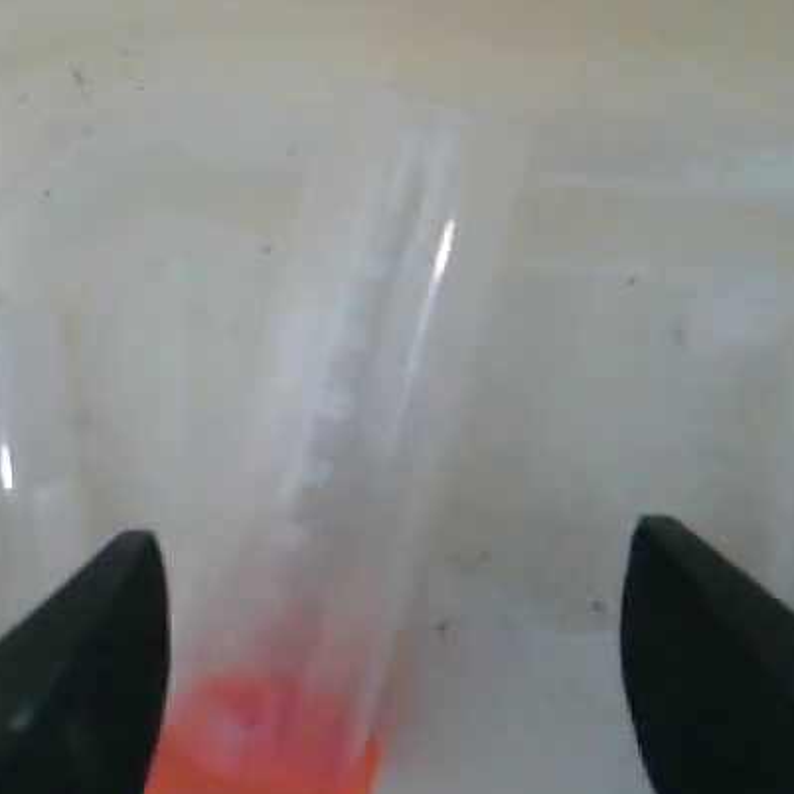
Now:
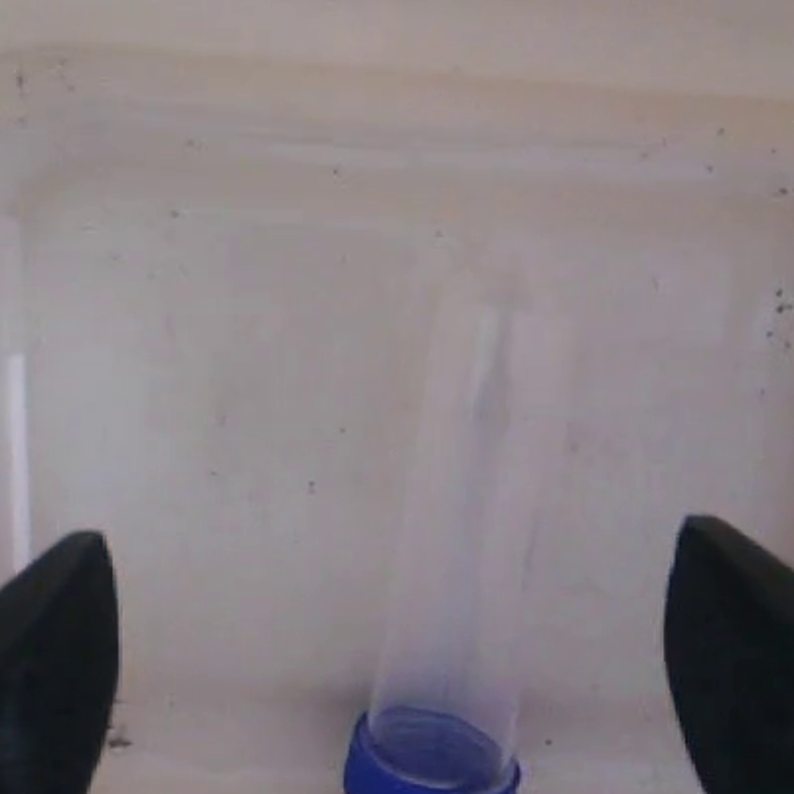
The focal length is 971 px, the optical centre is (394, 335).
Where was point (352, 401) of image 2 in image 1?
[503, 526]
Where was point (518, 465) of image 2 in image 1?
hidden
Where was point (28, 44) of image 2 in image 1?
[74, 26]
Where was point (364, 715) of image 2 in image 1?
out of view
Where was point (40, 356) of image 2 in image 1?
[94, 438]
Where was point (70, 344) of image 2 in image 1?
[130, 424]
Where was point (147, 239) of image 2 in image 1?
[226, 287]
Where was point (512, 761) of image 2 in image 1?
out of view
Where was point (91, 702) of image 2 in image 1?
on the gripper
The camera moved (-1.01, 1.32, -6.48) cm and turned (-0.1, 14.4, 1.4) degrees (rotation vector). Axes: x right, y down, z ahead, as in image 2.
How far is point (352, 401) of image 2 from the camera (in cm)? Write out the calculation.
In image 1: (503, 526)
Lens distortion: small
Without the rotation = (503, 526) rotated by (0.1, -14.4, -1.4) degrees = (262, 525)
Parallax in y = 525 - 401 = 124 px
Pixels from centre = 525 - 335 = 190 px
Depth = (focal length · move down - pixels from centre · move ahead) / parallax = (971 · 1.32 - 190 · (-6.48)) / 124 = (1281.72 - (-1231.2)) / 124 = 2512.92 / 124 = 20.3 cm
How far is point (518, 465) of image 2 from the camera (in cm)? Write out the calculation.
In image 1: hidden, so can't triangulate
Estimated depth ≈ 20.6 cm
